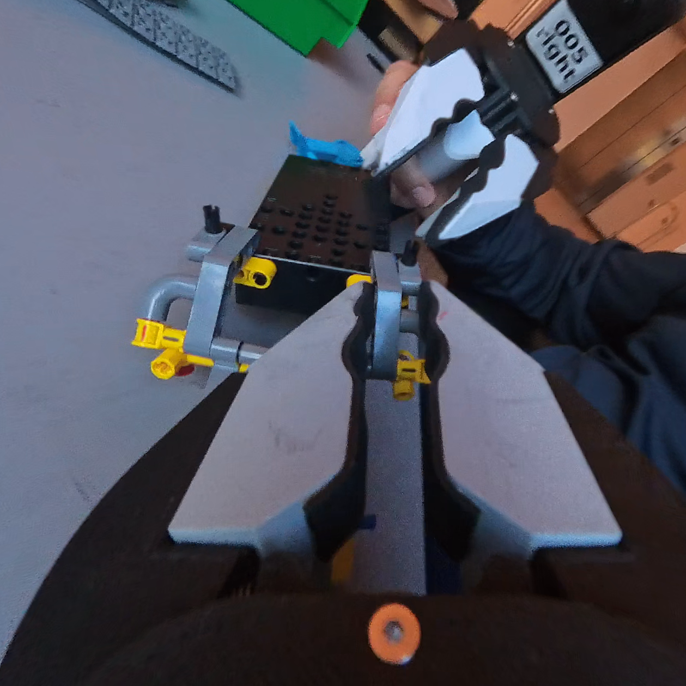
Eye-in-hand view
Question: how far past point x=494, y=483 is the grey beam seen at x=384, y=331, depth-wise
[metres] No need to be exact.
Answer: Around 0.07 m deeper.

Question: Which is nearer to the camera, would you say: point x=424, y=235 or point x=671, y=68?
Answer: Point x=424, y=235 is in front.

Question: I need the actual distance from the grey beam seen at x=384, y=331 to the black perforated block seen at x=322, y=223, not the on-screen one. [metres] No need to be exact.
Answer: About 0.06 m, straight-line.

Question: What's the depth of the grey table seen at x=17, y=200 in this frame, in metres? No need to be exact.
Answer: Estimated at 0.17 m.

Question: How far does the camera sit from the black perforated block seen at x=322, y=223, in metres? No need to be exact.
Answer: The depth is 0.18 m.

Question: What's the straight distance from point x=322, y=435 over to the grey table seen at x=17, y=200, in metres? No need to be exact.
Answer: Close to 0.15 m.

